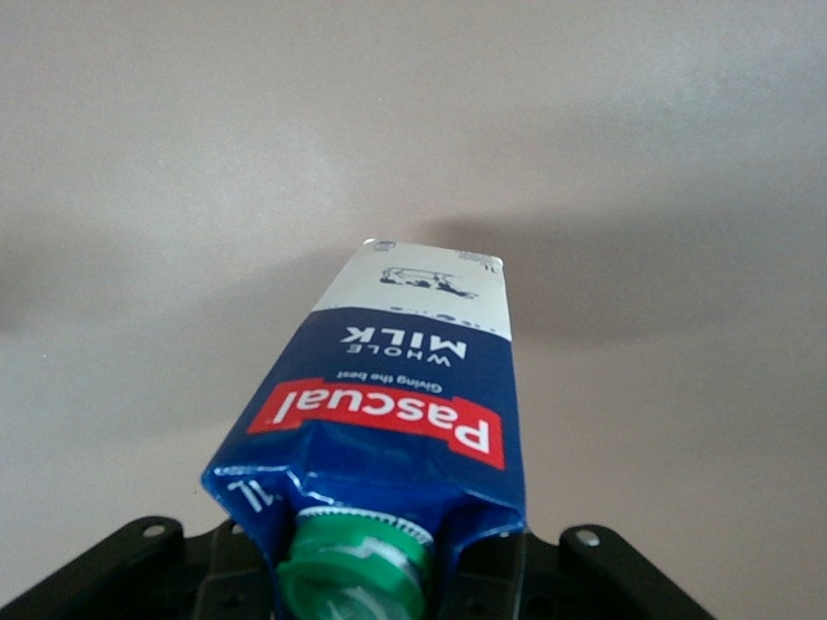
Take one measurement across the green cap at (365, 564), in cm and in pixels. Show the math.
True size ≈ 2.9 cm
Edge pixels: (281, 564), (429, 564)
Size in the image = 429 − 281 = 148 px
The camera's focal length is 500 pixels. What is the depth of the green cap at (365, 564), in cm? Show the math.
Depth = focal length × true size / size in the image = 500 × 2.9 / 148 = 9.8 cm
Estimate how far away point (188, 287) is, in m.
0.37
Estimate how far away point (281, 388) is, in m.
0.12
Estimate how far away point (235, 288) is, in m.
0.37
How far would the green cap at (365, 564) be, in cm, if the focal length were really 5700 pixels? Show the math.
Depth = focal length × true size / size in the image = 5700 × 2.9 / 148 = 111.7 cm
